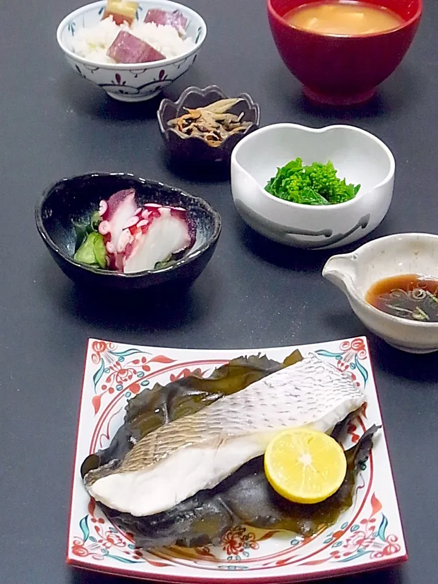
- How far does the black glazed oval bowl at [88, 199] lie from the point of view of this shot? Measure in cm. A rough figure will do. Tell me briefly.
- It's 78 cm away.
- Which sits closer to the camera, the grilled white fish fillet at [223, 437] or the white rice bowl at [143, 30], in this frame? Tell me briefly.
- The grilled white fish fillet sits closer.
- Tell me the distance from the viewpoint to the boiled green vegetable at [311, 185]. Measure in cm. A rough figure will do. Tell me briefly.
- That's 79 cm.
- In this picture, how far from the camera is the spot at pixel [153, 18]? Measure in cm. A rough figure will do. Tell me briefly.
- Estimated at 98 cm.
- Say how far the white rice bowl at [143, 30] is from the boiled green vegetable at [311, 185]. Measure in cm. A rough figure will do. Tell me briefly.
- They're about 26 cm apart.
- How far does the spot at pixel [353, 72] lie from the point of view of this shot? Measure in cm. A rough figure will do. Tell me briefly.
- It's roughly 89 cm from the lens.
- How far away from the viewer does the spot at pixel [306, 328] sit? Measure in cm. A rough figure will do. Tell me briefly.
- Maybe 73 cm.
